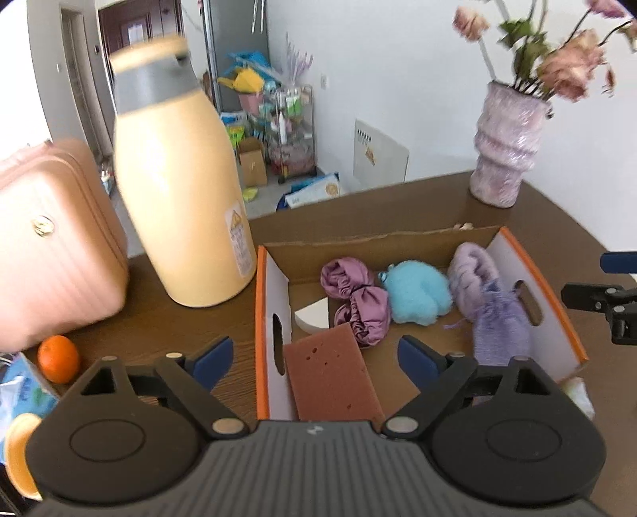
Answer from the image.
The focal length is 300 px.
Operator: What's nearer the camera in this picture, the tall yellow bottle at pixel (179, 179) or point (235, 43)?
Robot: the tall yellow bottle at pixel (179, 179)
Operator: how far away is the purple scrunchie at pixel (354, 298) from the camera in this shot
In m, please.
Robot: about 0.313 metres
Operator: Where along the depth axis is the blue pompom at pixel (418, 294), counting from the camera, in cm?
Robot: about 32.5 centimetres
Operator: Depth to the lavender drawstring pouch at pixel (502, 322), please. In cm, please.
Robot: about 26.6 centimetres
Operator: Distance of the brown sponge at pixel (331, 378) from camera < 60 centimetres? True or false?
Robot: true
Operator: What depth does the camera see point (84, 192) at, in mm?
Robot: about 256 millimetres
